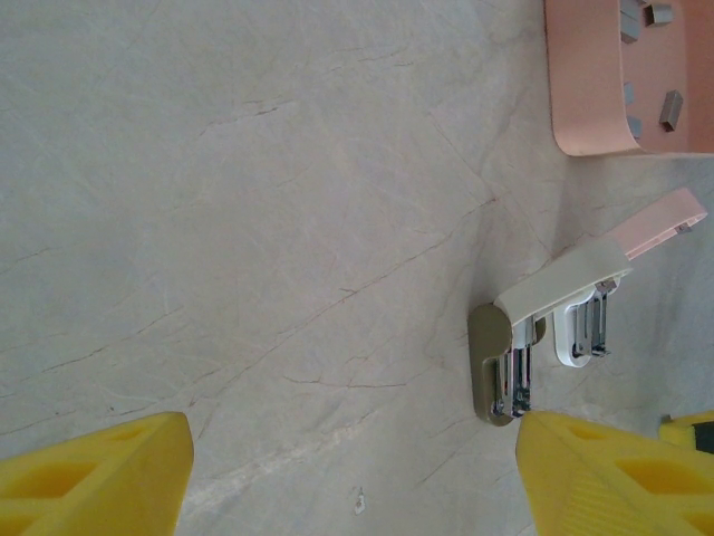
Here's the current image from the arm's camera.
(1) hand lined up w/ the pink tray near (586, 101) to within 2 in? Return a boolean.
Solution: False
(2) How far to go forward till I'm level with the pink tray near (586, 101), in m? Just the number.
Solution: 0.176
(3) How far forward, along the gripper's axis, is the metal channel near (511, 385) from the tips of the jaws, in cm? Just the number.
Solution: 9.7
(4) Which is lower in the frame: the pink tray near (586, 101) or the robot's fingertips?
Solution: The robot's fingertips
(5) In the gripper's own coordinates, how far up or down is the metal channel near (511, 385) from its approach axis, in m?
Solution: 0.071 down
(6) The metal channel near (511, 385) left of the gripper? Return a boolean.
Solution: False
